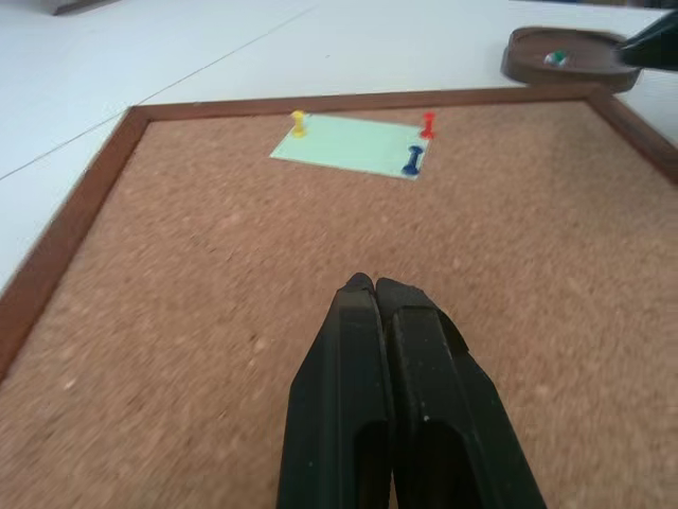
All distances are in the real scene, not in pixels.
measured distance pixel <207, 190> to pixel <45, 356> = 9.5 centimetres
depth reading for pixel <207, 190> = 19.6 centimetres
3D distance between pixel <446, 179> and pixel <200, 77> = 23.0 centimetres
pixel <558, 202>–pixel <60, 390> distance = 19.9 centimetres
